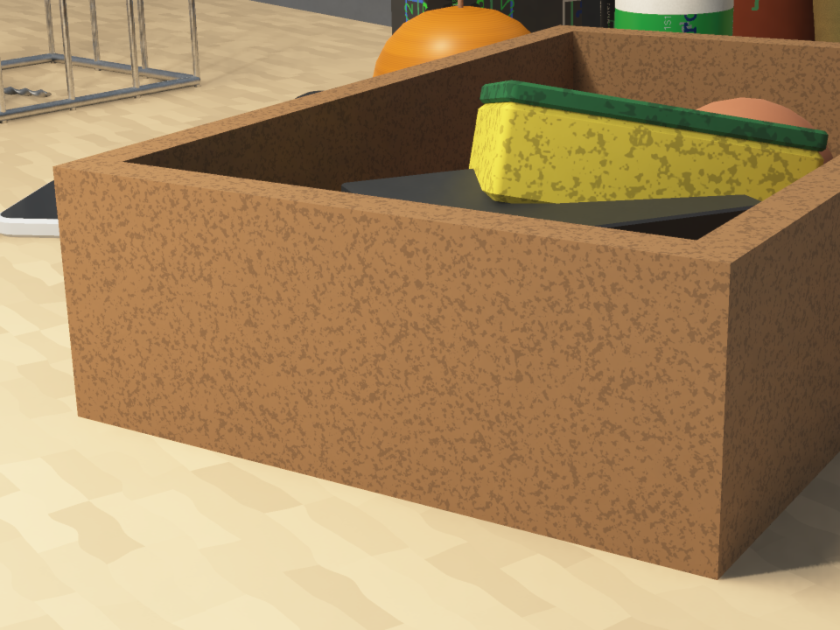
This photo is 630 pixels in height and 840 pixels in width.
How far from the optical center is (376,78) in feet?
1.83

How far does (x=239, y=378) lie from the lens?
41.9 centimetres

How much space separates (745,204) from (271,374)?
0.14 metres

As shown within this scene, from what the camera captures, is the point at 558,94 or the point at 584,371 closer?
the point at 584,371

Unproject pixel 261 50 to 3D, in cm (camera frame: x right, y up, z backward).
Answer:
(-11.3, 18.9, -111.6)

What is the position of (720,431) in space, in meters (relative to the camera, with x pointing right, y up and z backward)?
(0.066, -0.026, -0.344)

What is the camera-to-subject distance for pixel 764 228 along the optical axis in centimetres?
35.7

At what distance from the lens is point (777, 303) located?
1.184 feet

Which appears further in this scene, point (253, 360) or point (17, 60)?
point (17, 60)

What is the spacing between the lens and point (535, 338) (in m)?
0.36

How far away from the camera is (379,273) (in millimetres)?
383

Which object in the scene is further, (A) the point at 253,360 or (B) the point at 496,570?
(A) the point at 253,360

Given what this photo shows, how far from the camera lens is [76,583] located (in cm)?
36.1

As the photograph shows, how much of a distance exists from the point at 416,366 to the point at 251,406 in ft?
0.19

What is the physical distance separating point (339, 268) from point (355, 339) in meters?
0.02

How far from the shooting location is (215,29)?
4.011 feet

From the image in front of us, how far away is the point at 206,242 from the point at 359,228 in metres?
0.05
